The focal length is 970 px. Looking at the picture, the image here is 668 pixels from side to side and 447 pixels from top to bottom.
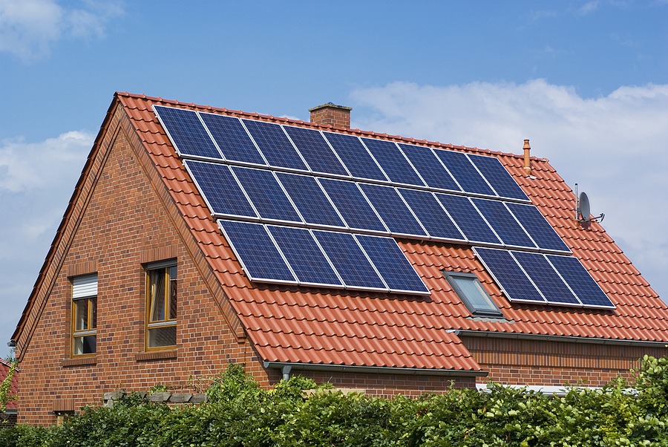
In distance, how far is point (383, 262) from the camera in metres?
18.0

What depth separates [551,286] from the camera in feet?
65.7

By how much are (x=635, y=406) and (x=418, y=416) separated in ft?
9.61

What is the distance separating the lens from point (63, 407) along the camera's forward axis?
20172mm

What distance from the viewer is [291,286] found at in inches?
656

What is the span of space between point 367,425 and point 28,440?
8.71m

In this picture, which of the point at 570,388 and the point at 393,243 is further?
the point at 393,243

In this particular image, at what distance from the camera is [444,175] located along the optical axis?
21812mm

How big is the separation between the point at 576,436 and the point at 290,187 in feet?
33.5

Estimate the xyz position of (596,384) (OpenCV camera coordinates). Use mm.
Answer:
(5365, 3301, 19922)

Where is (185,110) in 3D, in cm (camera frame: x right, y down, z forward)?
(-303, -232, 1994)

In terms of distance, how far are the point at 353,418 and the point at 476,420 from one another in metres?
2.00

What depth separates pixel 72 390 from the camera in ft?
65.8

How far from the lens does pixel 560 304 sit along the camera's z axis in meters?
19.7

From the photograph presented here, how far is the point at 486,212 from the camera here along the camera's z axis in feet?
69.5

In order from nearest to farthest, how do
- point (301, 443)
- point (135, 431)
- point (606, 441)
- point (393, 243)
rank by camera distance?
1. point (606, 441)
2. point (301, 443)
3. point (135, 431)
4. point (393, 243)

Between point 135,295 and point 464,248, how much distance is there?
671 centimetres

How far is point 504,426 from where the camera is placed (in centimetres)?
1012

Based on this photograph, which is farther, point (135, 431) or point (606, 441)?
point (135, 431)

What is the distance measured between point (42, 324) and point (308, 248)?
7.51 meters

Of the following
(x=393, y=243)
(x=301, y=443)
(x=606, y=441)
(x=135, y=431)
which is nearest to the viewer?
(x=606, y=441)

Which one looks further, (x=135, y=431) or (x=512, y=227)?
(x=512, y=227)

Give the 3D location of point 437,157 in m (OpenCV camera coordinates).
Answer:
(2.40, -1.52, 22.58)
